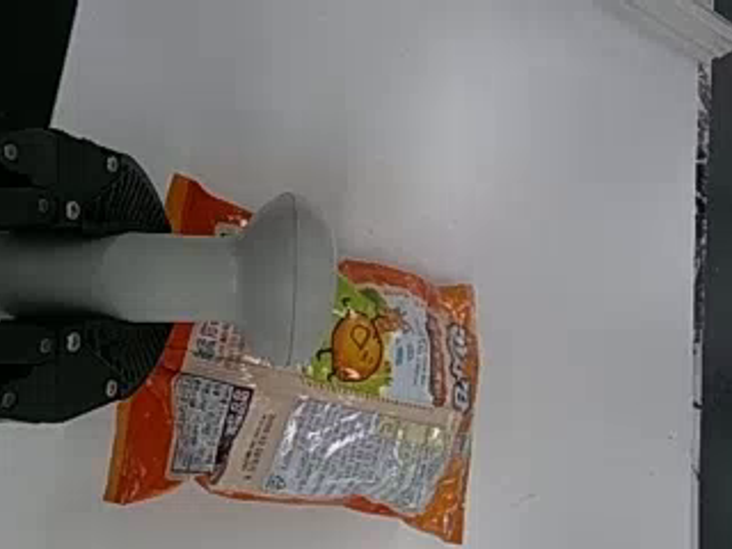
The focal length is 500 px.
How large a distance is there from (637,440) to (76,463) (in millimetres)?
464

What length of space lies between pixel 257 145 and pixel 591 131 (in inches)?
12.95

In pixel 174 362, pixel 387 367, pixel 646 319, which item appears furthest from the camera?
pixel 646 319

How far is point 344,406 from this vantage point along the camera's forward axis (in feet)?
0.882

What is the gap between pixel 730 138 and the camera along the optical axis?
6.688ft

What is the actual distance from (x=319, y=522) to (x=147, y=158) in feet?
0.832

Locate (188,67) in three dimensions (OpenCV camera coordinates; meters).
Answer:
(-0.112, -0.131, 0.305)

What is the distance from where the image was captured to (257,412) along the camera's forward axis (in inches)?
9.75

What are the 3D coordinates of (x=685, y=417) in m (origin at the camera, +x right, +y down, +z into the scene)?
(0.314, 0.141, 0.513)

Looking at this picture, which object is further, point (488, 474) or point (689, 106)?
point (689, 106)

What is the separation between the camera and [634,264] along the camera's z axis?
0.496 meters

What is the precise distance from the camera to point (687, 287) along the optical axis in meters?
0.533

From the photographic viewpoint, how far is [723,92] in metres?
2.042

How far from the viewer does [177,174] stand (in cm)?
28.3

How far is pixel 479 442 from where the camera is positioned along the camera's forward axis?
0.389 metres

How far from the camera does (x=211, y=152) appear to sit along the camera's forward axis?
1.010 feet

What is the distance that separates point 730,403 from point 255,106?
2173 mm

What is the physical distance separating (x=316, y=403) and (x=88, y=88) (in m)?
0.223

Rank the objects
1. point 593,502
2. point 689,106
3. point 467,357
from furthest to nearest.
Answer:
1. point 689,106
2. point 593,502
3. point 467,357

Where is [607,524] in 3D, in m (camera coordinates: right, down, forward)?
(0.209, 0.219, 0.448)

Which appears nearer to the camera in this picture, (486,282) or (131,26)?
(131,26)

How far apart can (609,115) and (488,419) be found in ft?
1.047
